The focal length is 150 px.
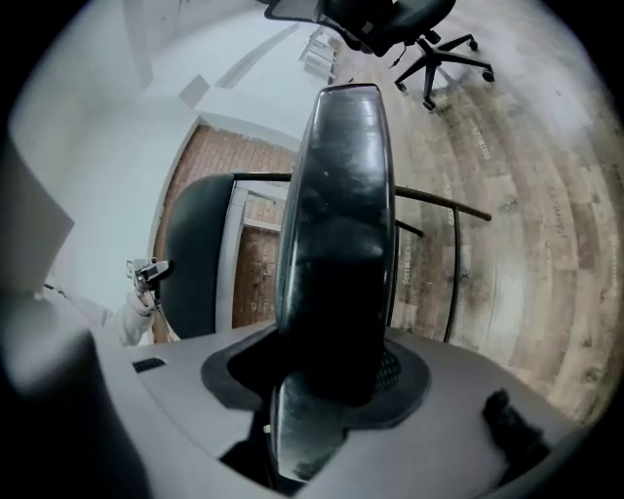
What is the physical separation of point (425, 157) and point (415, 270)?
554 mm

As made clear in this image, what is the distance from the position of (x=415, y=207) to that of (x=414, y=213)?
3.4 centimetres

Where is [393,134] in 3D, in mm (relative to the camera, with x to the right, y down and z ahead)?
(504, -723, 725)

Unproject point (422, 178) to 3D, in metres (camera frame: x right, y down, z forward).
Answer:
(0.517, -0.334, 0.566)

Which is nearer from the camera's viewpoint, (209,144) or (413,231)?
(413,231)

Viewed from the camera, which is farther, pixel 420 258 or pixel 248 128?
pixel 248 128

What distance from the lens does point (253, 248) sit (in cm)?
124.4

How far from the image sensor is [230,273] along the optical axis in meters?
0.52

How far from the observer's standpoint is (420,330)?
18.92 inches

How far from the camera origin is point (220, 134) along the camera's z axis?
3.740 feet

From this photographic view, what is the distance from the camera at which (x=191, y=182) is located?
104.1 centimetres

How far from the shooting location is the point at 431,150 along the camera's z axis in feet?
1.70

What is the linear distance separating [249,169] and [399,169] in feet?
4.33

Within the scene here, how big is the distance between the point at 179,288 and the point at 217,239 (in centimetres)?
23.5

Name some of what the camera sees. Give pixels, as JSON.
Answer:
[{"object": "thick padded panel", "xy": [335, 225]}]

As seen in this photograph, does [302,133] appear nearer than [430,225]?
No

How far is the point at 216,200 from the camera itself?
0.48 metres

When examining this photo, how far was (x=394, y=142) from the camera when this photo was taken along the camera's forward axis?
0.72 meters
